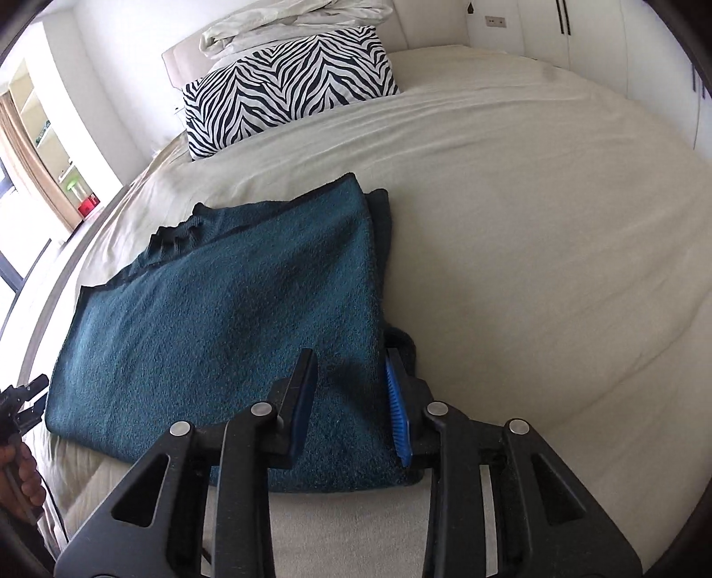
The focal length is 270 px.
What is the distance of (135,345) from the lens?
0.678 feet

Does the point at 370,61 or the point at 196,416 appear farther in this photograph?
the point at 370,61

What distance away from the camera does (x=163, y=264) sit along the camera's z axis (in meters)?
0.288

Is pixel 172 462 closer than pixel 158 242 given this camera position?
Yes

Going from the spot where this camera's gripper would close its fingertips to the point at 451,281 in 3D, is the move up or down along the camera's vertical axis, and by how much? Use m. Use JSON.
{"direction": "up", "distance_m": 0.040}

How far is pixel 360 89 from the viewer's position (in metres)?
0.528

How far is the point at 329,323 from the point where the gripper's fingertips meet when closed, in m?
0.043

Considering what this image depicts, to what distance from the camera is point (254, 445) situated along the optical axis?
0.063 metres

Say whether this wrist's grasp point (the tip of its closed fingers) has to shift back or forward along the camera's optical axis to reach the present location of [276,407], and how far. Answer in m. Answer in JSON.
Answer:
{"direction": "back", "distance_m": 0.046}

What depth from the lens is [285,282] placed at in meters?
0.200

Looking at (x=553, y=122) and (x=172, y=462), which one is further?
(x=553, y=122)

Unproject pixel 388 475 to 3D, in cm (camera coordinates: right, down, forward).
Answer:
(1.8, 8.8, 10.6)

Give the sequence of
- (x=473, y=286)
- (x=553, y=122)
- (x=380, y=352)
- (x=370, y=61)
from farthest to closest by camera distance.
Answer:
(x=370, y=61) → (x=553, y=122) → (x=473, y=286) → (x=380, y=352)

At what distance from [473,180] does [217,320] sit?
260 mm

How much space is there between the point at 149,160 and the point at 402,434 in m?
2.456

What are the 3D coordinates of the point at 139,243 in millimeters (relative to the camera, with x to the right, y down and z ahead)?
(-375, -77, 386)

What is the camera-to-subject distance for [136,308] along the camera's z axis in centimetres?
24.1

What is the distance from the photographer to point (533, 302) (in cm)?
14.5

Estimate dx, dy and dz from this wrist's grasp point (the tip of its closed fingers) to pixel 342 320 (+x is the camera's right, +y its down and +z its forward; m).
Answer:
(-0.005, -0.016, 0.035)

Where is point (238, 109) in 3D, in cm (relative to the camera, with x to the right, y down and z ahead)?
(-28.7, -45.9, 56.5)

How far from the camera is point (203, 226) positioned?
0.310 metres

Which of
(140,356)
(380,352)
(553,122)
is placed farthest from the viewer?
(553,122)

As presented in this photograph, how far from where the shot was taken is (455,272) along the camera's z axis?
177mm

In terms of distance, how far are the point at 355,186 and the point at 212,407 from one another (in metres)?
0.221

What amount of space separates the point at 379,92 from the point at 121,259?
0.652m

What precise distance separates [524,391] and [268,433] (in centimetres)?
12.5

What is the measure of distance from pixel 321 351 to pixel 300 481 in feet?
0.250
